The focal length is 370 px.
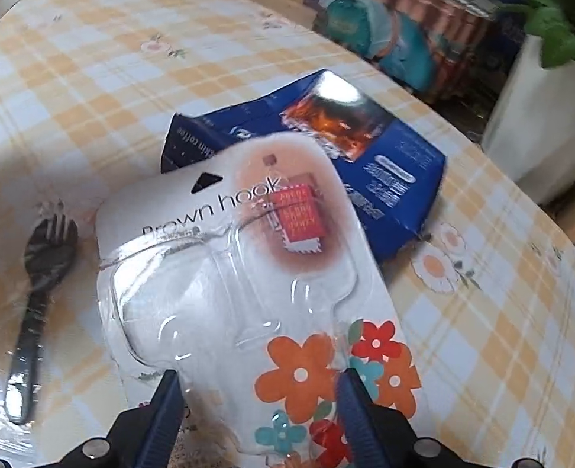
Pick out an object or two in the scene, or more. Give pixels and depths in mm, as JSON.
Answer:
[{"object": "black plastic fork", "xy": [36, 313], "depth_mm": 136}, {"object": "flattened blue box", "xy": [380, 164], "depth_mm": 230}]

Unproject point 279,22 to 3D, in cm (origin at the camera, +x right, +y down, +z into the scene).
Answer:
(-0.6, -28.2, 42.5)

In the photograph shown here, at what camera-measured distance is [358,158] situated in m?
0.233

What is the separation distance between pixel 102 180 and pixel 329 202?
0.132m

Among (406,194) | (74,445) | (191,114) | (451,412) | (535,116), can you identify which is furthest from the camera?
(535,116)

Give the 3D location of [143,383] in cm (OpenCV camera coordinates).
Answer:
(-5.7, 5.8, 12.8)

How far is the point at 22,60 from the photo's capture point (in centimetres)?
25.6

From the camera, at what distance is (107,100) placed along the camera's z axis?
0.239 meters

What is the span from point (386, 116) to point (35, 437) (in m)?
0.281

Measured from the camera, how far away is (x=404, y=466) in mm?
67

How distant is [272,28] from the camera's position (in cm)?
40.2

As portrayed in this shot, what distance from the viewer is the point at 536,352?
216 mm

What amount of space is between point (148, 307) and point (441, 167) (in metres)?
0.200

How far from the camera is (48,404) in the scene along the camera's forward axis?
0.379ft

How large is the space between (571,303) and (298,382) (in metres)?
0.308

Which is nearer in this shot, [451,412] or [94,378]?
[94,378]

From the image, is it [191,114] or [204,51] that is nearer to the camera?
[191,114]

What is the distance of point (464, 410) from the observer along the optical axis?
0.559ft
